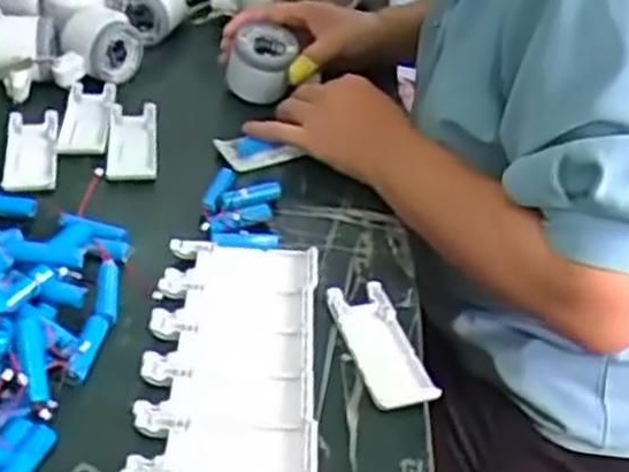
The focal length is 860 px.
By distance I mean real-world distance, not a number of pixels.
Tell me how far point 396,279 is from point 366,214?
0.07 metres

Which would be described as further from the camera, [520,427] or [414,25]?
[414,25]

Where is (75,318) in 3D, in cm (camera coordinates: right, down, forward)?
(-15.7, 5.4, 56.6)

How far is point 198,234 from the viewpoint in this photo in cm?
63.7

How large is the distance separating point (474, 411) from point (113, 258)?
0.34 meters

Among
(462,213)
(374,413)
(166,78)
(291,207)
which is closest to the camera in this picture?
(374,413)

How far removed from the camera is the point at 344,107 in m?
0.68

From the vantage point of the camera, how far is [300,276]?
0.62 m

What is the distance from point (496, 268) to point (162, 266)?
233 millimetres

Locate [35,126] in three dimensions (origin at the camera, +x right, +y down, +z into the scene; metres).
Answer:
(-0.243, -0.096, 0.753)

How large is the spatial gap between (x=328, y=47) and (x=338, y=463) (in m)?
0.45

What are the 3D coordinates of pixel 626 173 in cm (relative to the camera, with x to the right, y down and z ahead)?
(18.4, -3.7, 51.1)

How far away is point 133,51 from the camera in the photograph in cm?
83.3

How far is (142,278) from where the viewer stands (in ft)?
2.00

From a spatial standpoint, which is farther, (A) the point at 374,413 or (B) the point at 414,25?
(B) the point at 414,25

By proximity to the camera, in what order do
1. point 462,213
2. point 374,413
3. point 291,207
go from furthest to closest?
point 291,207, point 462,213, point 374,413

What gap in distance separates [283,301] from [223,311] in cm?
4.3

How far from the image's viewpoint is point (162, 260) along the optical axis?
61.7 centimetres

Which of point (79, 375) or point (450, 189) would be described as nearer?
point (79, 375)

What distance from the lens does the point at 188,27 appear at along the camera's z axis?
2.887 ft

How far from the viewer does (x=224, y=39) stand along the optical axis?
0.81 metres

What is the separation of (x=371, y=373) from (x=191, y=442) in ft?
0.40

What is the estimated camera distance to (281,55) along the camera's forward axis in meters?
0.78
